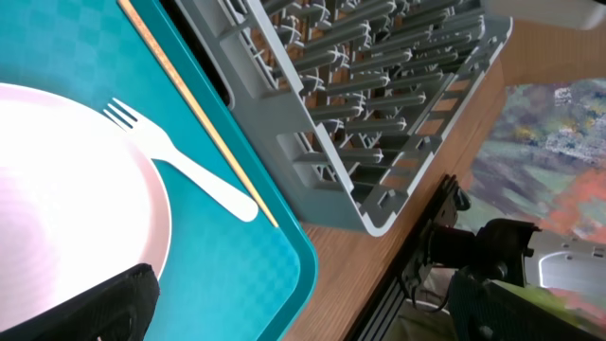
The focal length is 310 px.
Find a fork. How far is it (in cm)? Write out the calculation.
Pixel: (148, 135)
Opposite edges: (107, 105), (253, 218)
Size in pixels = √((253 − 107)² + (218 − 105)²) = 185 px
Physical size ≈ 15.5 cm
Distance from the camera = focal length × physical size ÷ size in pixels = 310 × 15.5 ÷ 185 = 26.0 cm
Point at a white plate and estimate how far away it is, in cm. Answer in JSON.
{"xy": [85, 208], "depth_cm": 21.6}
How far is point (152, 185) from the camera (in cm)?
23.2
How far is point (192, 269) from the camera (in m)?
0.274
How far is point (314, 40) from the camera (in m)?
0.318
